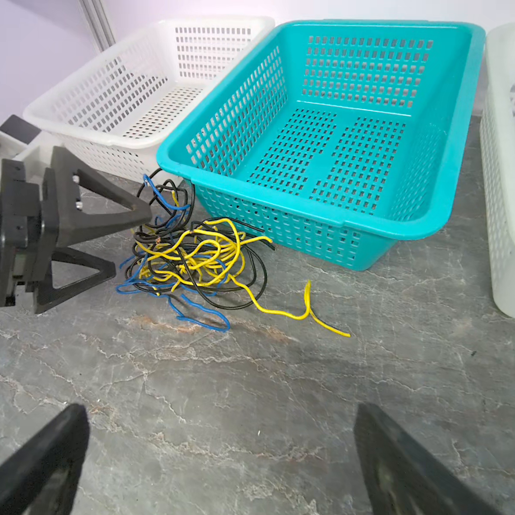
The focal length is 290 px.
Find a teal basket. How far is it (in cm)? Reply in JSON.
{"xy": [296, 227], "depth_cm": 28.3}
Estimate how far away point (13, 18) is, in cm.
55.2
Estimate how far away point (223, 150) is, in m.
0.384
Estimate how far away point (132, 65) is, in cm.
54.8
